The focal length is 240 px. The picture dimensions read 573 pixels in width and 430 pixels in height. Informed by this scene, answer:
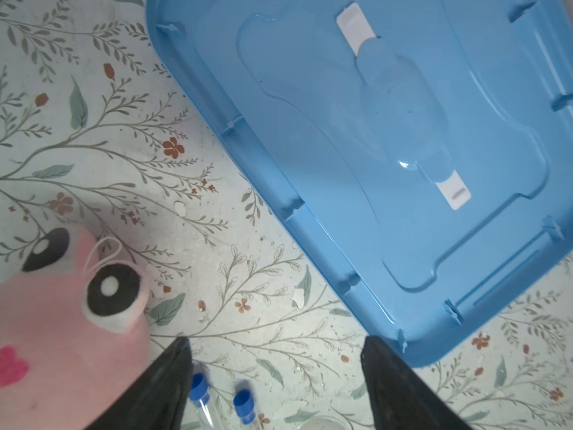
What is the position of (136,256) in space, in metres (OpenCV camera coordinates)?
(-0.115, 0.030, 0.182)

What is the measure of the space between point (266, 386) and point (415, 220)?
18.2cm

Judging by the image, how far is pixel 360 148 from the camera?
0.18 m

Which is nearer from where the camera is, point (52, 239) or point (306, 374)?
point (52, 239)

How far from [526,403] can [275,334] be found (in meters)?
0.26

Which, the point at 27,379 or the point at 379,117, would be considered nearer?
the point at 27,379

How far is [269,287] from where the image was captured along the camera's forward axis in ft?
0.65

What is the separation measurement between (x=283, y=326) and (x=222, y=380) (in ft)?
0.22

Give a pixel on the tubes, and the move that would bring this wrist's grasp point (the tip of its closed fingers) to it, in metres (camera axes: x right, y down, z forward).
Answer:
[200,387], offset (-0.065, 0.079, 0.097)

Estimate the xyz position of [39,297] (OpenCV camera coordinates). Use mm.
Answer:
(-130, 41, 123)

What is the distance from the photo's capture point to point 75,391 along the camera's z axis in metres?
0.11

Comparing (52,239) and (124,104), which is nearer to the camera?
(52,239)

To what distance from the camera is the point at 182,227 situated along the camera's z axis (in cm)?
18.3

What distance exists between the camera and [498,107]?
0.629 ft

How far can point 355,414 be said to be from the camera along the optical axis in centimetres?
22.2

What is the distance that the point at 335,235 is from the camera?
190 mm

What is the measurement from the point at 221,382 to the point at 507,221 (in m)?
0.27

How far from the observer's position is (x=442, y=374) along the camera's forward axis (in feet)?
0.74
